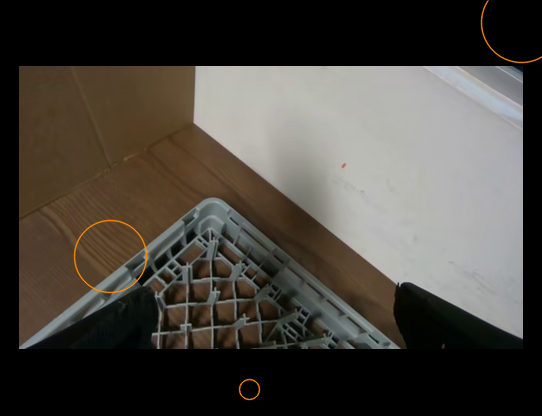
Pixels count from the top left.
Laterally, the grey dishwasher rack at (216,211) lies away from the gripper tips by 0.096m to the left.
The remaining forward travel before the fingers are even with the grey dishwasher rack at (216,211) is 0.315m.
